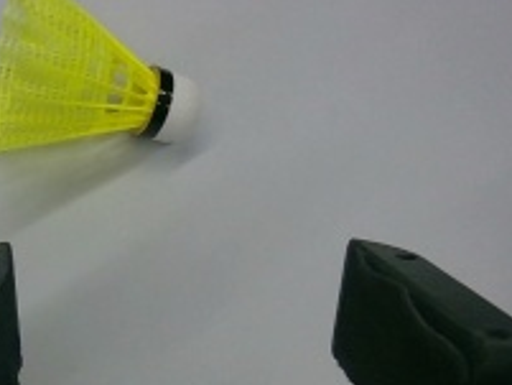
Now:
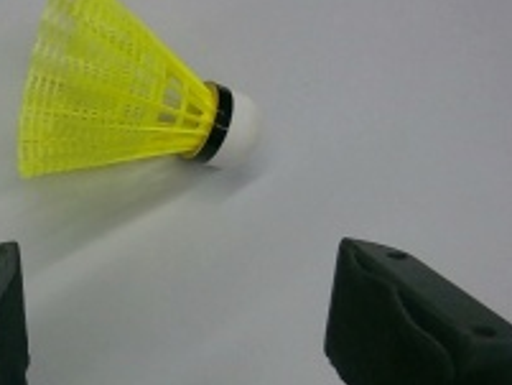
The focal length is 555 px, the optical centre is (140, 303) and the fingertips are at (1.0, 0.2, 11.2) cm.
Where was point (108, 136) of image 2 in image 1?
[64, 114]
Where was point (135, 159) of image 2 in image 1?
[90, 135]
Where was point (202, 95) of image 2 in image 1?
[146, 76]
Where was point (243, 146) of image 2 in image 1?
[185, 122]
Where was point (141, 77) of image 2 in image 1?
[90, 61]
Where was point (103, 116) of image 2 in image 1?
[56, 93]
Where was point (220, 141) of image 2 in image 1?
[164, 117]
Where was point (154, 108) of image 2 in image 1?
[103, 88]
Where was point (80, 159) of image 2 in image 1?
[41, 135]
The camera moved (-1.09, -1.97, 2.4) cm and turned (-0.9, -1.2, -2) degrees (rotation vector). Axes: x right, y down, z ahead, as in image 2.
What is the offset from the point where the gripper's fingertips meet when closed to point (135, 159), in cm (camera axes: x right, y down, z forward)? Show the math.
In image 1: (90, 135)
Lens distortion: small
Without the rotation = (90, 135) rotated by (0.9, 1.2, 2) degrees = (108, 124)
Disparity in y = 124 - 159 = -35 px
Pixels from centre = 124 - 303 = -179 px
Depth = (focal length * move down - pixels from centre * move ahead) / disparity = (555 * (-1.97) - (-179) * 2.4) / (-35) = (-1093.35 - (-429.6)) / (-35) = -663.75 / (-35) = 19.0 cm
Right of the camera = (x - centre x) * depth / focal length = (135 - 140) * 19.0 / 555 = -0.2 cm
Down from the camera = (y - centre y) * depth / focal length = (159 - 303) * 19.0 / 555 = -4.9 cm
Offset = (right, down, depth) - fingertips = (-0.2, -4.9, 19.0) - (1.0, 0.2, 11.2) = (-1.2, -5.1, 7.8) cm
If I closed now, would that point be between the fingertips? no
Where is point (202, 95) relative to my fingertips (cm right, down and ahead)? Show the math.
In image 1: (146, 76)
Lens distortion: small
Without the rotation = (146, 76) rotated by (0.9, 1.2, 2) degrees = (166, 66)
Disparity in x = 166 - 202 = -36 px
Pixels from centre = 166 - 140 = 26 px
Depth = (focal length * move right - pixels from centre * move ahead) / disparity = (555 * (-1.09) - 26 * 2.4) / (-36) = (-604.95 - 62.4) / (-36) = -667.35 / (-36) = 18.5 cm
Right of the camera = (x - centre x) * depth / focal length = (202 - 140) * 18.5 / 555 = 2.1 cm
Down from the camera = (y - centre y) * depth / focal length = (95 - 303) * 18.5 / 555 = -6.9 cm
Offset = (right, down, depth) - fingertips = (2.1, -6.9, 18.5) - (1.0, 0.2, 11.2) = (1.1, -7.1, 7.3) cm
If I closed now, would that point be between the fingertips? no
